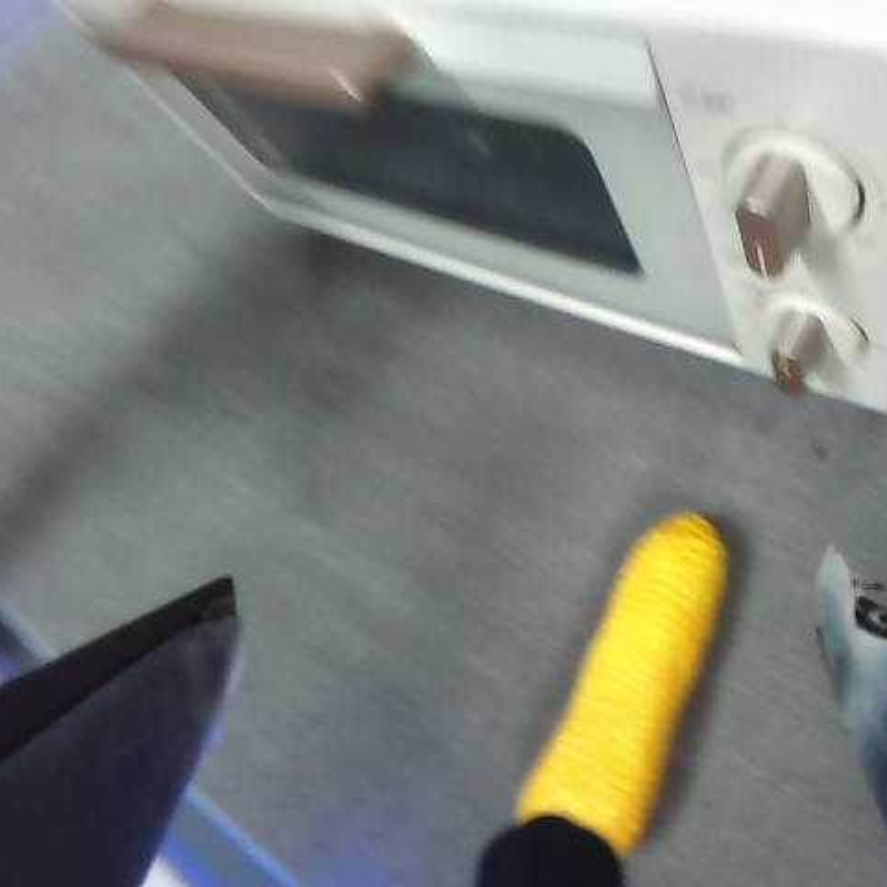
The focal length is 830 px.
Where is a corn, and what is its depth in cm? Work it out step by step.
Pixel: (643, 675)
Edge pixels: (577, 823), (696, 512)
Apparent span = √((696 - 577)² + (823 - 512)²) = 333 px
Physical span ≈ 12.2 cm
Depth = focal length · physical span / apparent span = 830 · 12.2 / 333 = 30.4 cm
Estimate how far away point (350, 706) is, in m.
0.36
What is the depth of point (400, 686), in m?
0.35
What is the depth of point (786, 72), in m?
0.18
